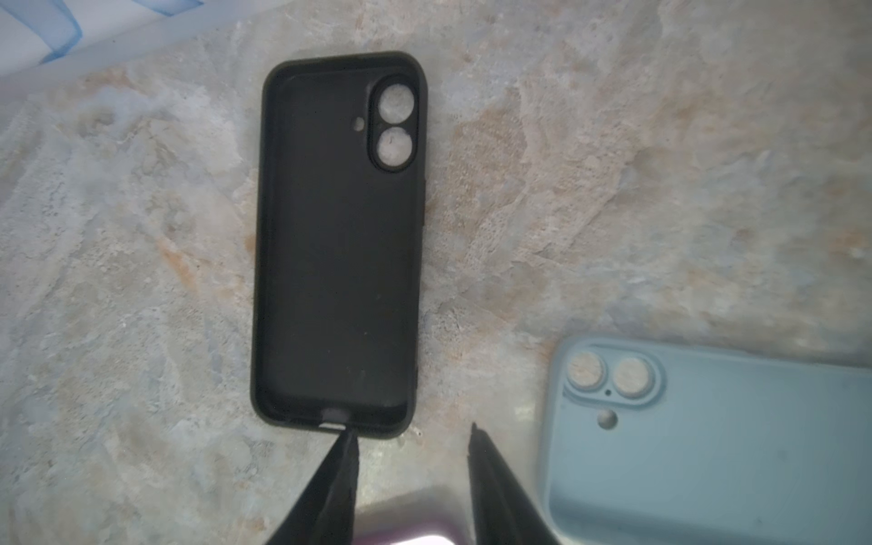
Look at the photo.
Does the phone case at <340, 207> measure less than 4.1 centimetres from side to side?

Nope

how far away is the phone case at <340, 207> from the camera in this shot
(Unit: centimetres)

13

